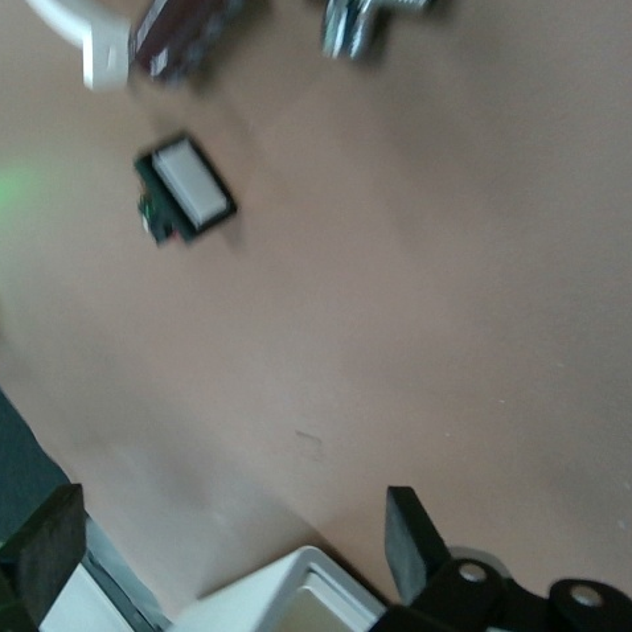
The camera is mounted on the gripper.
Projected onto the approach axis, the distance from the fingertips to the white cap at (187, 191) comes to 4.1in.
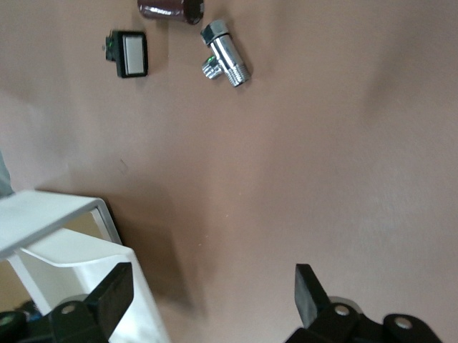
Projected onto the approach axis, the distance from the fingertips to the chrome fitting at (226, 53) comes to 4.0in.
